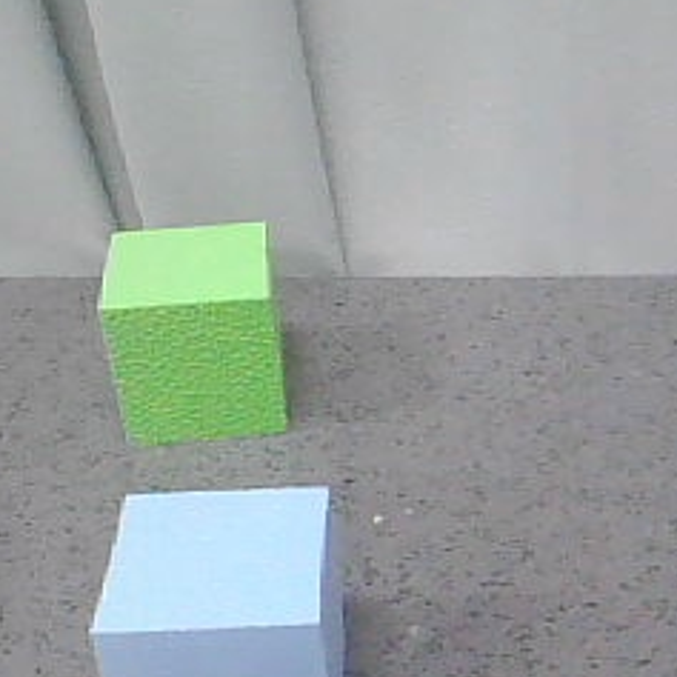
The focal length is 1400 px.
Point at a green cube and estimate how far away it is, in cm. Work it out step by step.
Location: (187, 289)
Edge pixels: (181, 229), (202, 439)
Apparent span = √((202 − 181)² + (439 − 229)²) = 211 px
Actual span ≈ 8.2 cm
Distance from the camera = focal length × actual span / apparent span = 1400 × 8.2 / 211 = 54.4 cm
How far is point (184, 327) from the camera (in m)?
0.509
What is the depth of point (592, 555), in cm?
48.3
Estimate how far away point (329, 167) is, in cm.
62.9
